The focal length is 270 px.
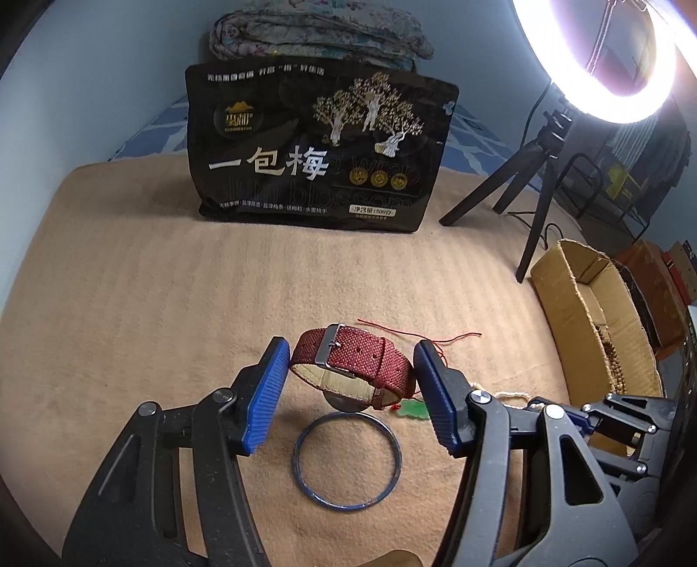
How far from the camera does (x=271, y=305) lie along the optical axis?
0.667 feet

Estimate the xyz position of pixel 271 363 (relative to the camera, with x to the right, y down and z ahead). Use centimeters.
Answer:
(-3.0, 3.4, 9.6)

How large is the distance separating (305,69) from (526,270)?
0.317m

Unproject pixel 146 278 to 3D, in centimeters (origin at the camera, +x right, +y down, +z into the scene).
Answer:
(-18.0, 0.3, 18.9)

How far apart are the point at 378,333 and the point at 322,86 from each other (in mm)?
206

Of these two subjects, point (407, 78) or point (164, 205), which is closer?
point (407, 78)

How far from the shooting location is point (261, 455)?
13.5 cm

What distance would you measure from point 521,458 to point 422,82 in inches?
12.89

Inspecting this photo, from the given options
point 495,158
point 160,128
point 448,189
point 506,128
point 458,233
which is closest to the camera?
point 458,233

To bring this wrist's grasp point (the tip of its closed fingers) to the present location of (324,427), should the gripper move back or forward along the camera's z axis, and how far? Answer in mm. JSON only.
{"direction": "forward", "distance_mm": 25}

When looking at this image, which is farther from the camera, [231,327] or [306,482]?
[231,327]

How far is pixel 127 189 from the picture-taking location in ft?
0.801

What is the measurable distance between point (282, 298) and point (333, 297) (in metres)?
0.041

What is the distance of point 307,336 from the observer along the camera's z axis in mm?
112

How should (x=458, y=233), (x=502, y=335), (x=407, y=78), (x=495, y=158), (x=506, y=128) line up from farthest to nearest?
(x=506, y=128)
(x=495, y=158)
(x=458, y=233)
(x=502, y=335)
(x=407, y=78)

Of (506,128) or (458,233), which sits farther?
(506,128)

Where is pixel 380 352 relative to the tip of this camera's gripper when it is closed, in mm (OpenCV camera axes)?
(13, -4, -26)

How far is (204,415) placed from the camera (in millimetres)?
64

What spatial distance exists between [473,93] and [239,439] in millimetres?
1782

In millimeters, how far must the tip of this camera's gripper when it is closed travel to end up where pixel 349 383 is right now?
24

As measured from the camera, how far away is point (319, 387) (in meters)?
0.136

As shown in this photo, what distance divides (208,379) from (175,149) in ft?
1.248

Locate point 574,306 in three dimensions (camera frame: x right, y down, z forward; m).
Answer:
(0.226, 0.031, 0.198)

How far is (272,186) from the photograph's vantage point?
0.236 m

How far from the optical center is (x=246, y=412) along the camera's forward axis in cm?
6.9

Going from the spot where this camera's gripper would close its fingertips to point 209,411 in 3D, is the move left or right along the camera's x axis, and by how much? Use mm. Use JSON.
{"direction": "left", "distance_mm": 42}

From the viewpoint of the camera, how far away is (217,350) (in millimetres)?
171
